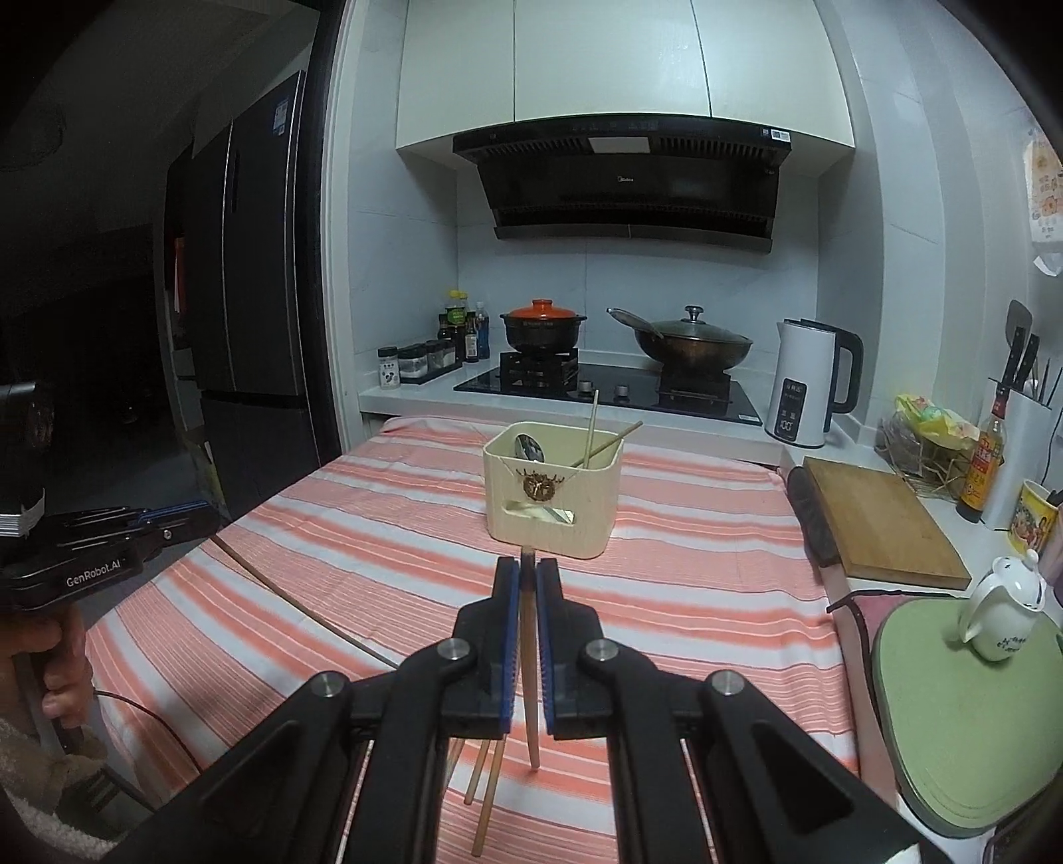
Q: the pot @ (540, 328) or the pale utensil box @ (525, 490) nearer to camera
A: pale utensil box
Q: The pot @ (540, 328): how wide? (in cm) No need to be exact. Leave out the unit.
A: 20
